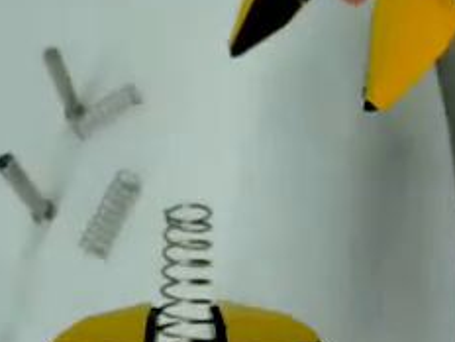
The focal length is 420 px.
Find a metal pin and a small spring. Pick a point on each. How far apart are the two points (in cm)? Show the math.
Metal pin: at (42, 209), depth ≈ 23.4 cm
Small spring: at (120, 195), depth ≈ 23.7 cm
Gap in the image plane ≈ 4.8 cm
Depth gap = 23.7 - 23.4 = 0.3 cm
Distance = sqrt(gap in the image plane^2 + depth gap^2) = sqrt(4.8^2 + 0.3^2) = 4.8 cm
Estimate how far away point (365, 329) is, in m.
0.176
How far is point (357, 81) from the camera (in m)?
0.284
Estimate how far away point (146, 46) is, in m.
0.333
